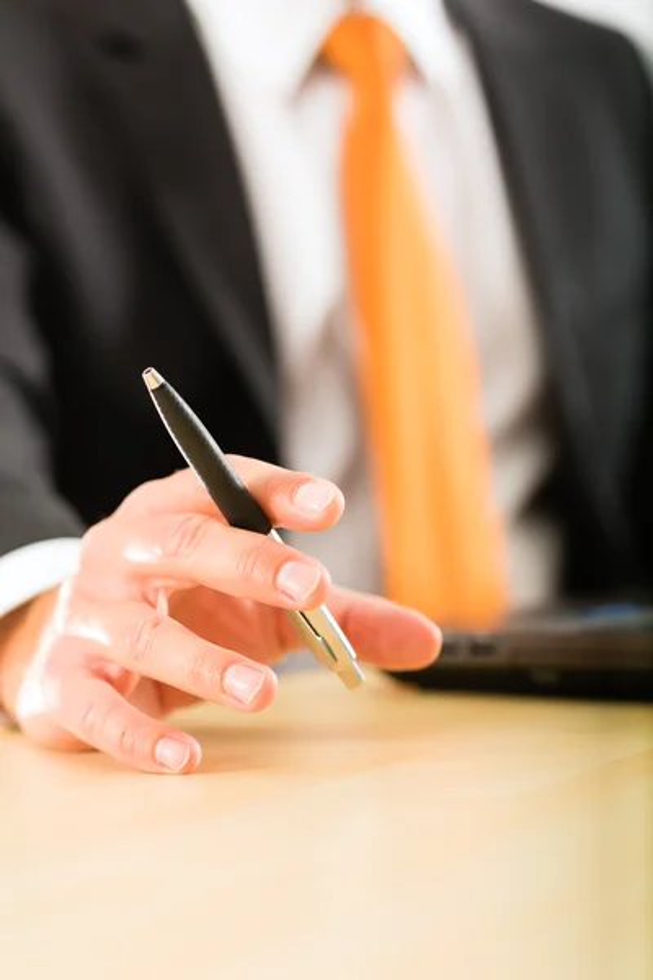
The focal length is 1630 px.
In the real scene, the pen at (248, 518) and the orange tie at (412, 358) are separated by 318 millimeters, point to point.
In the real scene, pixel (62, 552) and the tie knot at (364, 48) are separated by 372 millimeters, point to point.
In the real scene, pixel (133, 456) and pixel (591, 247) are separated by 515 millimeters, point to point.
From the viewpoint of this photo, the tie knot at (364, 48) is 913 millimeters away.
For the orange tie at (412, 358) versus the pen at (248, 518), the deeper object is the orange tie.
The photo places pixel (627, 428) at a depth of 1098 millimeters.
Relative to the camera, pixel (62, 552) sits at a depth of 700 millimeters.
